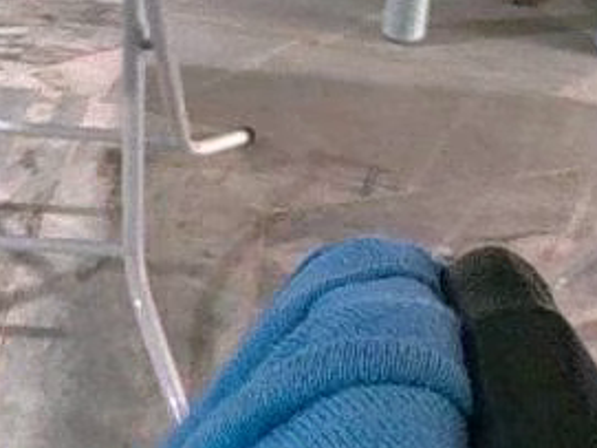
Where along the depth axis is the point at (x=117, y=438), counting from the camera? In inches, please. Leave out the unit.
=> 40.1
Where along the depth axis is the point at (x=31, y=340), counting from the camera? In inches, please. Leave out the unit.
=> 43.9
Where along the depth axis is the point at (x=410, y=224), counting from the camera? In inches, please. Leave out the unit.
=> 51.5
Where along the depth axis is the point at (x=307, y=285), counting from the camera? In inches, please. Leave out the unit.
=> 3.9
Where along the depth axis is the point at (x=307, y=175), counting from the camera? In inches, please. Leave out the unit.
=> 53.9
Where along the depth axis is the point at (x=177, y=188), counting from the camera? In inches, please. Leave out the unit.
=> 52.5
